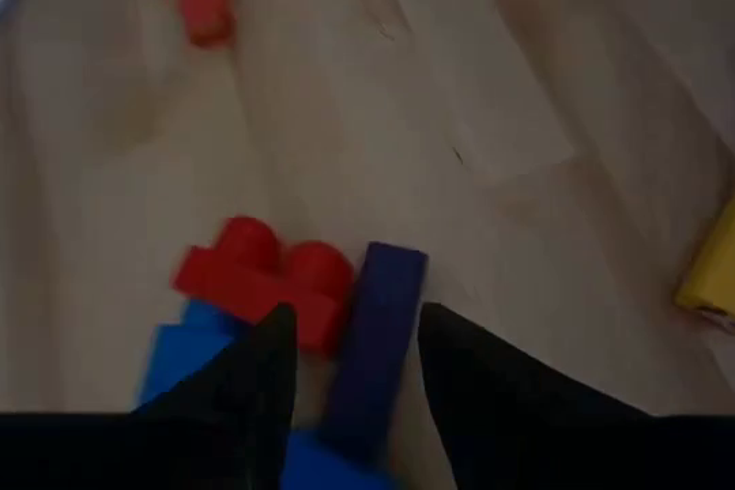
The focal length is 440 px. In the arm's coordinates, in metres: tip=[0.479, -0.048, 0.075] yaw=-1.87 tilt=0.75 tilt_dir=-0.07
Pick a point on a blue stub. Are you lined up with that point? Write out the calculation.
Blue stub: at (355, 421)
Where the gripper would land if lowered vertically: (384, 357)
Offset right in the image ≈ -0.011 m
Offset up in the image ≈ -0.022 m
Image right, in the arm's axes = (cos(yaw), sin(yaw)) = (cos(-1.87), sin(-1.87)) = (-0.295, -0.956)
Image up, in the arm's axes = (-sin(yaw), cos(yaw)) = (0.956, -0.295)
Move = offset right × image right + offset up × image up = -0.011 × (-0.295, -0.956) + (-0.022) × (0.956, -0.295) = (-0.018, 0.017) m
Goal = tip + move = (0.479, -0.048) + (-0.018, 0.017) = (0.461, -0.031) m
Length of the move = √((-0.018)² + 0.017²) = 0.025 m
Lined up (within 0.02 m)? 0.025 ≥ 0.02, so no
